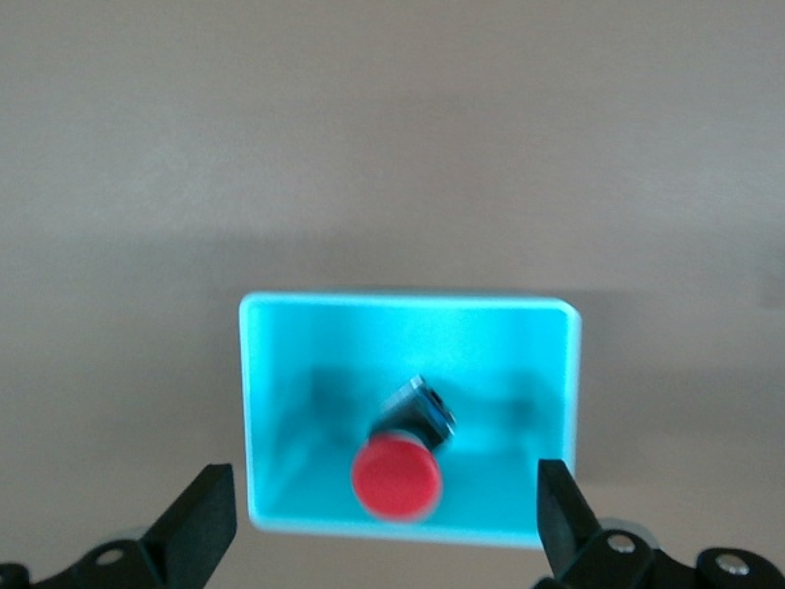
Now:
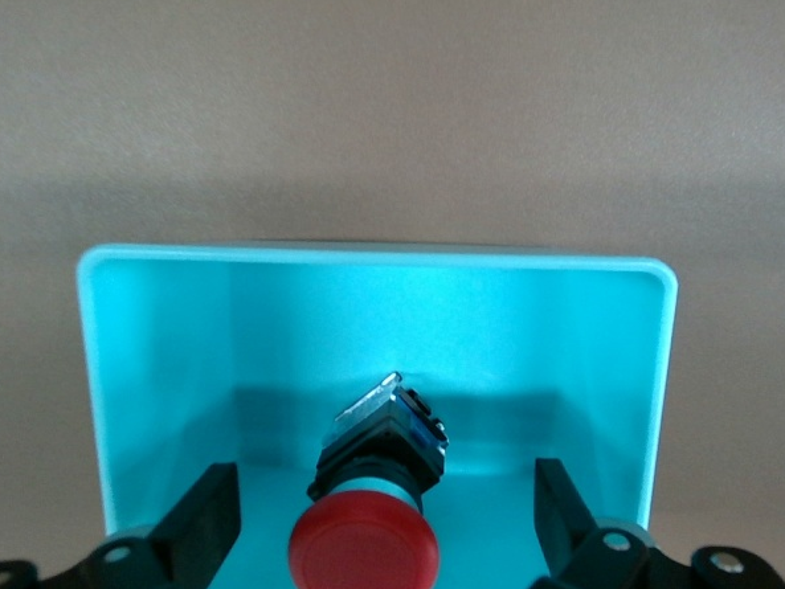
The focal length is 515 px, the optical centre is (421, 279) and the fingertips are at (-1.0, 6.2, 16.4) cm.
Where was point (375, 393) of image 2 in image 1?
[406, 388]
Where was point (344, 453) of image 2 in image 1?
[386, 425]
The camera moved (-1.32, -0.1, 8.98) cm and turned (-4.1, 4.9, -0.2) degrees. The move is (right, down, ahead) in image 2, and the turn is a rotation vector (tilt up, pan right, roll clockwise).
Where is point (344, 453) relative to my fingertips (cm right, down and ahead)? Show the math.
Match in image 1: (386, 425)
Lens distortion: small
Without the rotation = (386, 425) rotated by (4.1, -4.9, 0.2) degrees = (342, 387)
Disparity in y = 387 - 453 = -66 px
Pixels from centre = 387 - 279 = 108 px
Depth = (focal length * move down - pixels from centre * move ahead) / disparity = (515 * (-0.1) - 108 * 8.98) / (-66) = (-51.5 - 969.84) / (-66) = -1021.34 / (-66) = 15.5 cm
Right of the camera = (x - centre x) * depth / focal length = (344 - 421) * 15.5 / 515 = -2.3 cm
Down from the camera = (y - centre y) * depth / focal length = (453 - 279) * 15.5 / 515 = 5.2 cm
Offset = (right, down, depth) - fingertips = (-2.3, 5.2, 15.5) - (-1.0, 6.2, 16.4) = (-1.3, -1.0, -0.9) cm
Between the fingers? maybe
